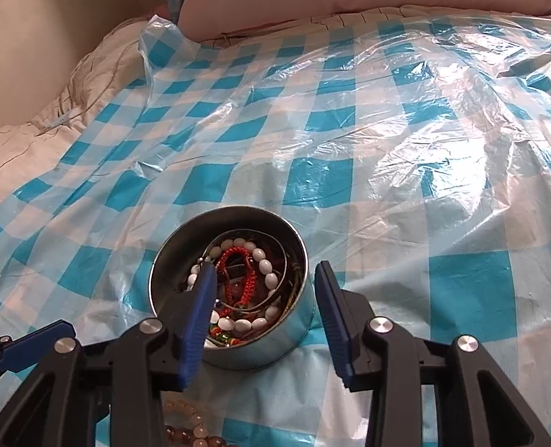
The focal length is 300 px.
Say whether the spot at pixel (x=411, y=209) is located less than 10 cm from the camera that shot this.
no
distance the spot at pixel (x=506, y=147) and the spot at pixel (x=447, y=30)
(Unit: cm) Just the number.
43
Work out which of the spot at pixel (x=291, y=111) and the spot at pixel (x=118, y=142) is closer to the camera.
spot at pixel (x=291, y=111)
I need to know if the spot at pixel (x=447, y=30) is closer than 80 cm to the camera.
yes
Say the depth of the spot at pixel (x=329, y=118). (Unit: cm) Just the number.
32
